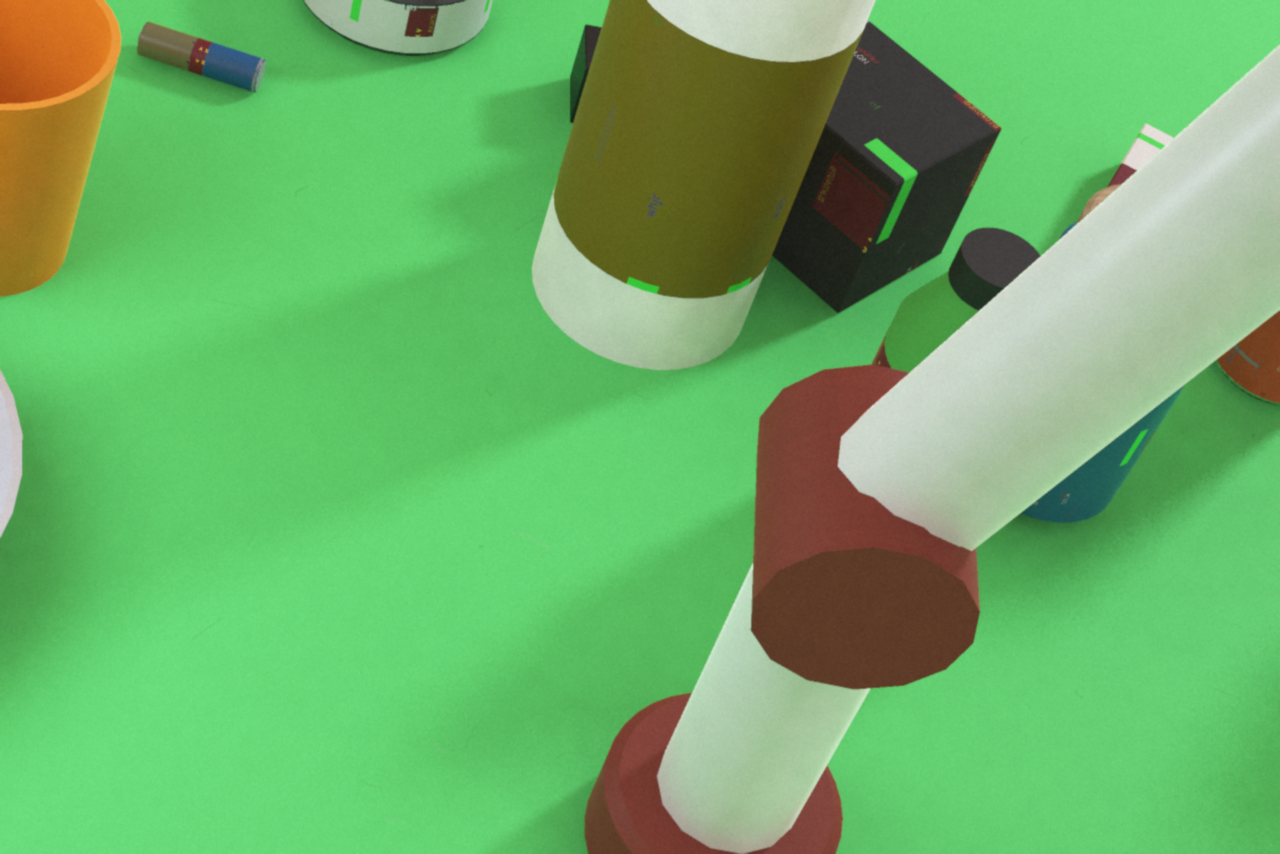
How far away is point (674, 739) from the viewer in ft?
2.17

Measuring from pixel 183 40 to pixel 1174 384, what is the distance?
19.81 inches

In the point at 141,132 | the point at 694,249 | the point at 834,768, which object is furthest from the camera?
the point at 141,132

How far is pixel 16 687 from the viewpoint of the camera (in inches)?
26.80

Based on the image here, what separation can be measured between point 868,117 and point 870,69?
0.03 meters

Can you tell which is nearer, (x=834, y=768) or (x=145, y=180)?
(x=834, y=768)

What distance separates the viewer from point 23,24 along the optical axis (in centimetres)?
77.0

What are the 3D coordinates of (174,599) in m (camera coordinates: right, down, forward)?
(-0.153, 0.057, 0.717)

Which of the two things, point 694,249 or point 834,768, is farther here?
point 694,249

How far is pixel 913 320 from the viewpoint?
0.76 meters

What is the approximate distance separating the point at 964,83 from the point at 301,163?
12.91 inches

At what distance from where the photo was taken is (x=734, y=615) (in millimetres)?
613

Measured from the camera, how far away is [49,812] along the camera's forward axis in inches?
25.80

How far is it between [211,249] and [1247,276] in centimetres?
45.7

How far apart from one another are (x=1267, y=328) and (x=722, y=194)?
26.1cm

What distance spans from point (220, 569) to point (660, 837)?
17.9 centimetres

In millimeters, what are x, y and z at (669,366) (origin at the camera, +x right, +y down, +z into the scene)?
(11, -23, 843)

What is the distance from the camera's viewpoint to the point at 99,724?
67.9 cm

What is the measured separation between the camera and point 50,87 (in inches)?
30.85

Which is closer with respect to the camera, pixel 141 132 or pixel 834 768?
pixel 834 768

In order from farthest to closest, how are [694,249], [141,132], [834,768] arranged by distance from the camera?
[141,132] > [694,249] > [834,768]

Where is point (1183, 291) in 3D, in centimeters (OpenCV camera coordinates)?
(12.2, -3.0, 48.7)

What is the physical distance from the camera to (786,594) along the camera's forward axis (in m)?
0.56
